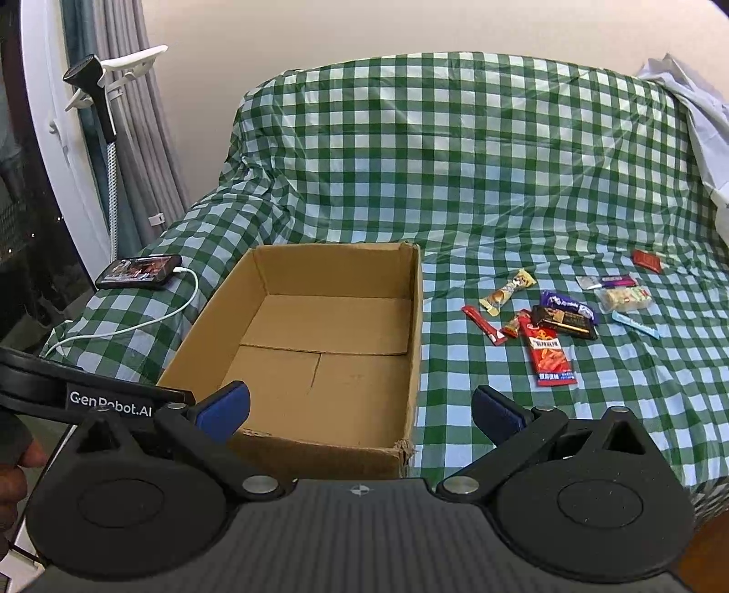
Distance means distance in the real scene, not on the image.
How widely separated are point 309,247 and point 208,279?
0.572 ft

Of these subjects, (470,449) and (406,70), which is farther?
(406,70)

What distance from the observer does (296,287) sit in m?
0.59

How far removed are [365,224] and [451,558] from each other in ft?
2.52

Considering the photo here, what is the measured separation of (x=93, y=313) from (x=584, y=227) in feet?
3.16

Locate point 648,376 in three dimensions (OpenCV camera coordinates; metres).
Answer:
(0.435, 0.108, 0.371)

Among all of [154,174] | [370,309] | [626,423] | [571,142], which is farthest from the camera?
[154,174]

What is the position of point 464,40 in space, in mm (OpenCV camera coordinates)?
(254, -648, 621)

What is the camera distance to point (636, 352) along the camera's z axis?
41.0cm

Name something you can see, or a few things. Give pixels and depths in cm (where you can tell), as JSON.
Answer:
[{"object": "stand", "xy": [109, 150], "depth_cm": 61.7}, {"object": "red packet", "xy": [548, 358], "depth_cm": 43.6}, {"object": "open cardboard box", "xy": [414, 328]}, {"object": "thin red stick", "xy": [483, 324], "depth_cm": 51.9}, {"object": "phone", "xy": [139, 271], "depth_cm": 44.8}, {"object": "dark chocolate bar", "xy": [565, 322], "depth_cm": 47.2}]

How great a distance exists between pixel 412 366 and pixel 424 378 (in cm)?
15.2

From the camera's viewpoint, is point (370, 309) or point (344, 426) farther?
point (370, 309)

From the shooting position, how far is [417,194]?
2.391 ft

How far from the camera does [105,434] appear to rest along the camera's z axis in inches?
2.72

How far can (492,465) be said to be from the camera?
2.48 inches

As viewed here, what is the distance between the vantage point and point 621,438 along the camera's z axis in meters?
0.07

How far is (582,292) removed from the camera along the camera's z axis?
54.4cm

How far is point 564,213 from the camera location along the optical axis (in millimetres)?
657
